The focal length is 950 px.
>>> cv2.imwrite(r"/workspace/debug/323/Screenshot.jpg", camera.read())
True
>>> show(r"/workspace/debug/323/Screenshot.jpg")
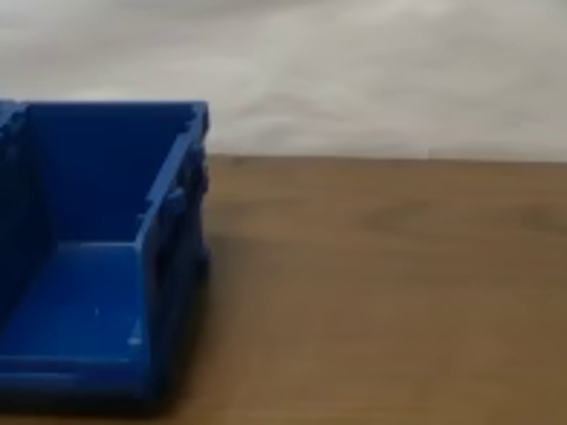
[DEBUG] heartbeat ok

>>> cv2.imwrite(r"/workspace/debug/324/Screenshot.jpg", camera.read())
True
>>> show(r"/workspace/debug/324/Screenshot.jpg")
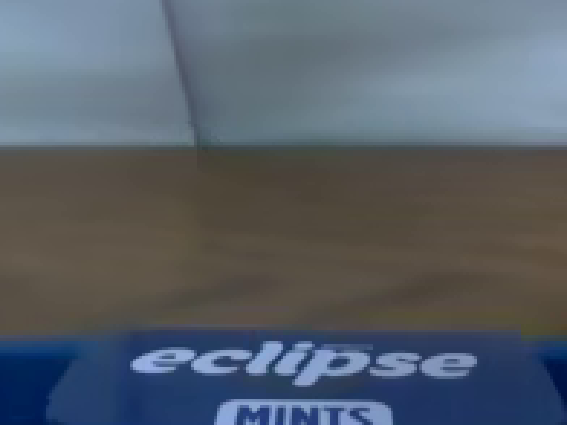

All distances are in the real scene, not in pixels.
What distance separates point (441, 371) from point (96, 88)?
Roughly 32.9 cm.
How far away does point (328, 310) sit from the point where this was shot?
Looks like 38.8 cm.
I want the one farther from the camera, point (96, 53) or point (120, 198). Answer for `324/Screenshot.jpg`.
My answer is point (120, 198).
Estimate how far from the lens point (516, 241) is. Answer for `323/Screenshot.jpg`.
Looks like 51.4 cm.
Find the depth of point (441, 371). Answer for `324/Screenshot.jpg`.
Looks like 6.6 cm.
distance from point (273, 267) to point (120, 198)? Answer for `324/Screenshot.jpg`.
It's about 7.6 cm.
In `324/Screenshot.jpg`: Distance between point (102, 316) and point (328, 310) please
Somewhere around 9.3 cm.
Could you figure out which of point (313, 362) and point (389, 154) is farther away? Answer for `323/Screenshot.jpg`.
Point (389, 154) lies farther out.
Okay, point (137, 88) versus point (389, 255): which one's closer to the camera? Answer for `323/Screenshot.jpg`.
Point (389, 255), it seems.
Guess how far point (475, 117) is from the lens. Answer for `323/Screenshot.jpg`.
About 59.7 cm from the camera.
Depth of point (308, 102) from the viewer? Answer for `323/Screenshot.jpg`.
60.4 cm.
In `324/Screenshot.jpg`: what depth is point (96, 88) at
Around 37.8 cm.
